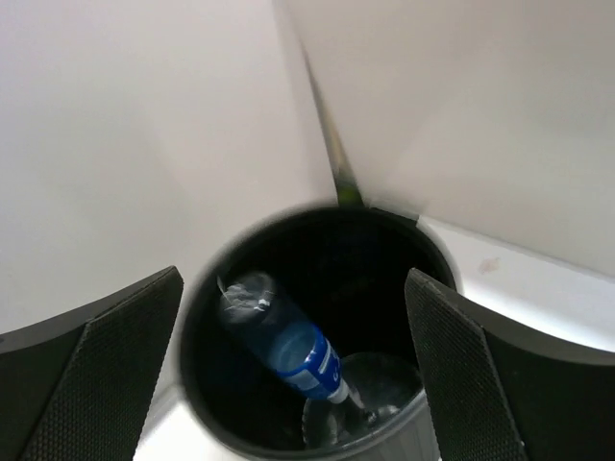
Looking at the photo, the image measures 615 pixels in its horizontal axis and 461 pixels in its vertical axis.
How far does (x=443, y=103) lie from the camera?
1.616 ft

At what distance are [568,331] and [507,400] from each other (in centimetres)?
51.4

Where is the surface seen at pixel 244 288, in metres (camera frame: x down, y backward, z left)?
(0.052, -0.371, 0.062)

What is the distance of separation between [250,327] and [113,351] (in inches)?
10.37

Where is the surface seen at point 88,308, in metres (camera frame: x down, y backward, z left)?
(0.020, -0.103, 0.060)

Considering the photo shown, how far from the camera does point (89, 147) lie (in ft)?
1.445

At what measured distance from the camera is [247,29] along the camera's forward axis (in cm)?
51.7

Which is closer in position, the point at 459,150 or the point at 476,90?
the point at 476,90

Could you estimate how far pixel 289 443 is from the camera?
38.2 cm

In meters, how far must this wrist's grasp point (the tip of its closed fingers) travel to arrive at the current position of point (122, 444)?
0.077

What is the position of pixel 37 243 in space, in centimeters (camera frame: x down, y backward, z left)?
(0.8, -44.0, 31.9)

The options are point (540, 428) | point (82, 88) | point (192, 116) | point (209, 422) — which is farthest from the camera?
point (192, 116)

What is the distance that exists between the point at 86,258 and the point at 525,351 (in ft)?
1.731

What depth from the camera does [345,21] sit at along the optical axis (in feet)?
1.647

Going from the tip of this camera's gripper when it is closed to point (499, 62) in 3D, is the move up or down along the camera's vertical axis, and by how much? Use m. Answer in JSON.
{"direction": "up", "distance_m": 0.206}

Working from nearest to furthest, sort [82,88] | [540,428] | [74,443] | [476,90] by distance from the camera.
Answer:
1. [540,428]
2. [74,443]
3. [82,88]
4. [476,90]

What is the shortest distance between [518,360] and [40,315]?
21.92 inches

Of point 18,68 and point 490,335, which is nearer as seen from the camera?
point 490,335

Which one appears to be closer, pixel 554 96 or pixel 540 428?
pixel 540 428

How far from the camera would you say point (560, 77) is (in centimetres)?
37.8

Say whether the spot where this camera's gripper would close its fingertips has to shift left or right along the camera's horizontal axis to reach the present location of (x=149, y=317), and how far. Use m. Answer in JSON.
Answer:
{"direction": "left", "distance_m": 0.046}

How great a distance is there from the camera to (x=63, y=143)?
0.422 metres

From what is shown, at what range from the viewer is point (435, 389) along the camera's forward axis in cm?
11.7

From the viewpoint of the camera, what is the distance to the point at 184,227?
1.851 feet

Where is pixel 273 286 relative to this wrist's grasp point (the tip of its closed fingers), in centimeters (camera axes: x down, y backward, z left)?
(3.3, -21.9, 2.7)

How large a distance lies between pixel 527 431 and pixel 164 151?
0.514 metres

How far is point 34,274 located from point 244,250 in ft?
0.900
